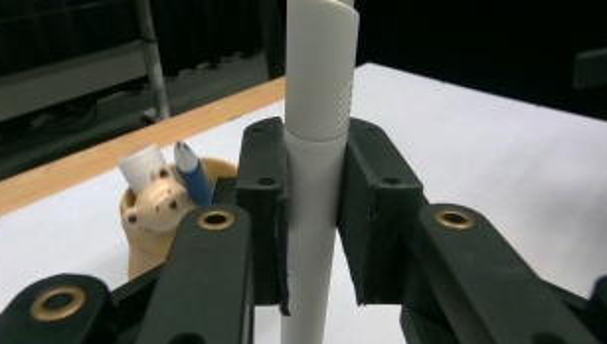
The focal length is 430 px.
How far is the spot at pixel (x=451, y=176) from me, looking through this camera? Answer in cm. 41.1 cm.
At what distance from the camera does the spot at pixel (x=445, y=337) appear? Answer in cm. 7.4 cm.
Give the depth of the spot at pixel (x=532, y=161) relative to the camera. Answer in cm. 43.5 cm.
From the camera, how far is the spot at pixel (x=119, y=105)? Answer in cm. 215.9 cm.
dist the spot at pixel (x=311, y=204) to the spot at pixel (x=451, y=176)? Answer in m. 0.342 m.
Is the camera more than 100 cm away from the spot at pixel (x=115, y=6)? Yep.
